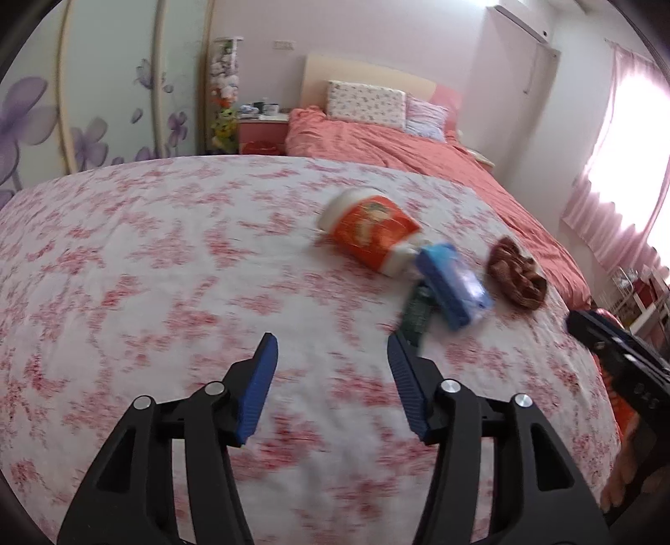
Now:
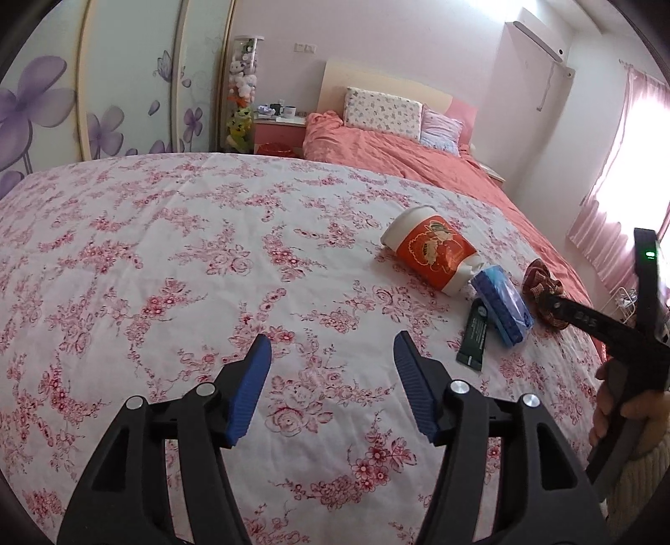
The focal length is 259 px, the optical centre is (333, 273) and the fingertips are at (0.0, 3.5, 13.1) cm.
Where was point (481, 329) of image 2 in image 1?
[422, 311]
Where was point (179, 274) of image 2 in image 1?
[132, 270]
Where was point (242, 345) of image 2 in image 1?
[174, 328]
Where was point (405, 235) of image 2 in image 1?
[338, 217]
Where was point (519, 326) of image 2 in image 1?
[465, 307]
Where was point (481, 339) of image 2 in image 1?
[422, 321]
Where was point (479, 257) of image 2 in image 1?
[424, 235]
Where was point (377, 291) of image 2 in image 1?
[305, 275]
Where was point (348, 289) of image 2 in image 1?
[276, 274]
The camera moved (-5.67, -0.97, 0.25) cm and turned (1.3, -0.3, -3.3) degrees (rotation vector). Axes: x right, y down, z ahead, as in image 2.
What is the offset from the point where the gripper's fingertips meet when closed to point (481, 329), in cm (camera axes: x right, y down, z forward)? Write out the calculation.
In image 1: (422, 311)
Lens distortion: too large to triangulate
Depth ≈ 18.9 cm
Right of the camera ≈ 12.4 cm
Down from the camera ≈ 4.7 cm
Offset = (right, down, depth) - fingertips = (12.4, 4.7, 18.9) - (0.0, 3.5, 13.1) = (12.4, 1.2, 5.8) cm
Would closing now pinch that exact spot? no
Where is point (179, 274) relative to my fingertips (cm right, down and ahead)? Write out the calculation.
In image 1: (132, 270)
Lens distortion: too large to triangulate
Depth ≈ 17.7 cm
Right of the camera ≈ -12.0 cm
Down from the camera ≈ 0.1 cm
Offset = (right, down, depth) - fingertips = (-12.0, 0.1, 17.7) - (0.0, 3.5, 13.1) = (-12.0, -3.4, 4.6) cm
Would closing now pinch that exact spot? no
